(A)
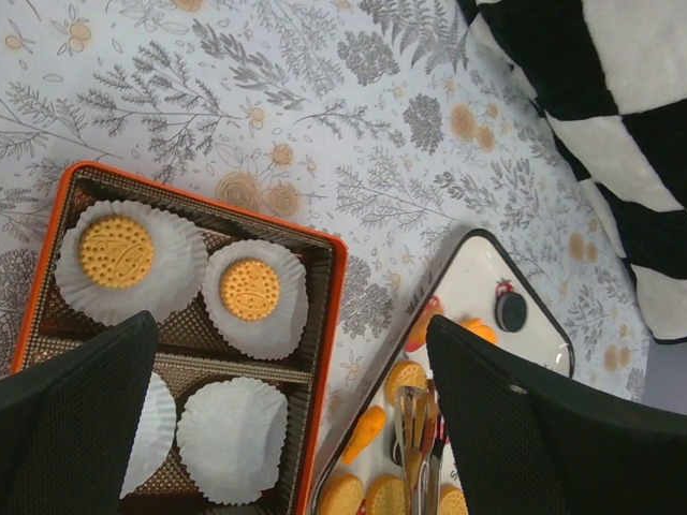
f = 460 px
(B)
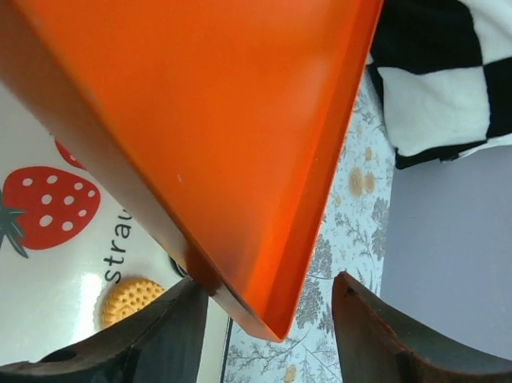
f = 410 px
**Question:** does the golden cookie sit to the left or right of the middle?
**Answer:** Left

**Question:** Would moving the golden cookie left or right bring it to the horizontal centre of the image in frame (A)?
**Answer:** Right

